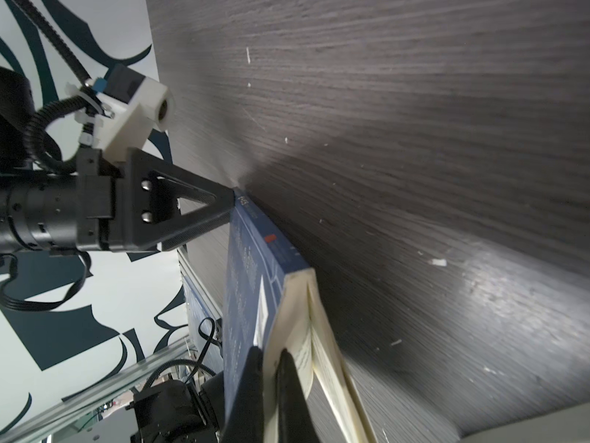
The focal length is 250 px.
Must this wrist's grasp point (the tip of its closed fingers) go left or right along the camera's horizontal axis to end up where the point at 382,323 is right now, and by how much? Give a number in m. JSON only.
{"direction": "right", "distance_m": 0.058}

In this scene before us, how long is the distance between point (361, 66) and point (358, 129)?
2.6cm

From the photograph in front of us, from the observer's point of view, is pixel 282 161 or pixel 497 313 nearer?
pixel 497 313

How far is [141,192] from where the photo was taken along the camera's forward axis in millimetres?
165

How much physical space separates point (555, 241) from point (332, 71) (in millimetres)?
112

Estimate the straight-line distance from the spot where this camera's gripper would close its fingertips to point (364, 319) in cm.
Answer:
8.2

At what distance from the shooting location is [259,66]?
0.568ft

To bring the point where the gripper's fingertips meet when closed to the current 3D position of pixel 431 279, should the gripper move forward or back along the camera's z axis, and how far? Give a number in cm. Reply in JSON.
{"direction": "forward", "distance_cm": 2.6}

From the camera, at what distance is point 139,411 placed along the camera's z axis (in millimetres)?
275

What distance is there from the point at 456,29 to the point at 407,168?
48mm

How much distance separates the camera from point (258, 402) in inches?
2.65

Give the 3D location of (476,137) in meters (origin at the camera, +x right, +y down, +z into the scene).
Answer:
(0.065, -0.028, 0.095)

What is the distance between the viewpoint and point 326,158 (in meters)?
0.15

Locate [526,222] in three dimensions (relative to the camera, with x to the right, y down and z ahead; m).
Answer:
(0.079, 0.000, 0.091)

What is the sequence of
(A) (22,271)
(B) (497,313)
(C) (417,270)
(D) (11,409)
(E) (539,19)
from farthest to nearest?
(D) (11,409) → (A) (22,271) → (C) (417,270) → (B) (497,313) → (E) (539,19)

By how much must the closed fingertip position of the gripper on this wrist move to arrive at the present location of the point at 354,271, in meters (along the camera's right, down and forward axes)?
(0.044, -0.023, 0.061)

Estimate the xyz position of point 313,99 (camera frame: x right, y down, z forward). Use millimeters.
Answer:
(10, -66, 145)

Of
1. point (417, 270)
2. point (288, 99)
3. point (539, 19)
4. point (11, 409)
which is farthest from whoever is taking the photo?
point (11, 409)

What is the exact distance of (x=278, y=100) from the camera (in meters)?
0.17

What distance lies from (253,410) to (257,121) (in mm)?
175

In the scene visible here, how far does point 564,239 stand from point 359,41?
10.4 centimetres

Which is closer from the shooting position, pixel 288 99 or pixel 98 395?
pixel 288 99

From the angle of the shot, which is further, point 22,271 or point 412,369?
point 22,271

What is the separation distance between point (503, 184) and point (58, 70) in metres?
0.50

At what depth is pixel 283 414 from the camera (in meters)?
0.07

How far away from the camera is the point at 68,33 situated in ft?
1.05

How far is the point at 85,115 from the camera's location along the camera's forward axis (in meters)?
0.18
